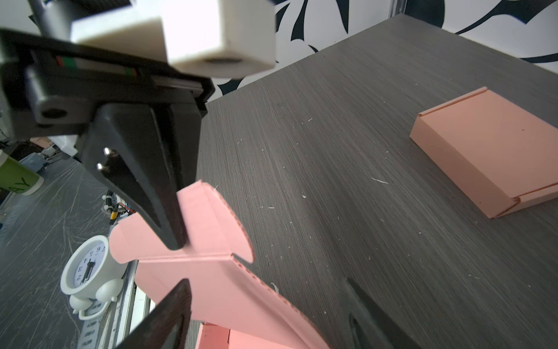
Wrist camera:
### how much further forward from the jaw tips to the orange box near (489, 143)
6.7 inches.

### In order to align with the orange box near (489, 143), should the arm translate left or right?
Right.

